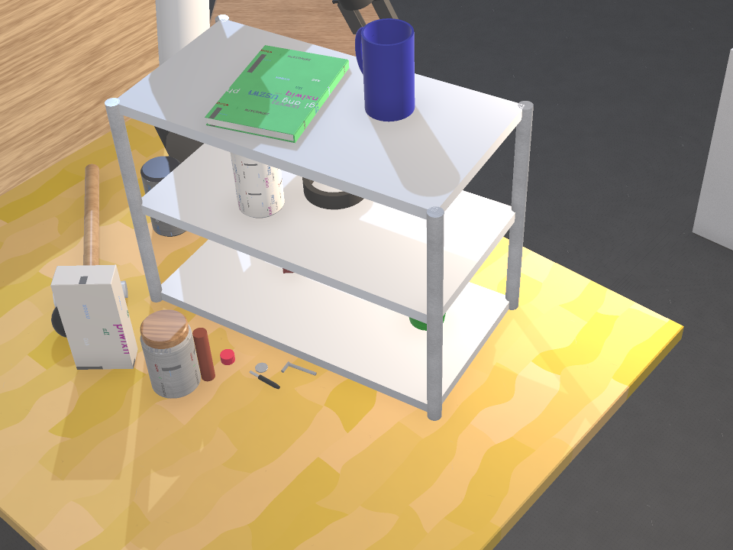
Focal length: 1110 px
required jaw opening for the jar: 0.07 meters
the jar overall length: 0.13 meters
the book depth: 1.46 meters
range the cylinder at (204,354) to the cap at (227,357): 0.06 meters
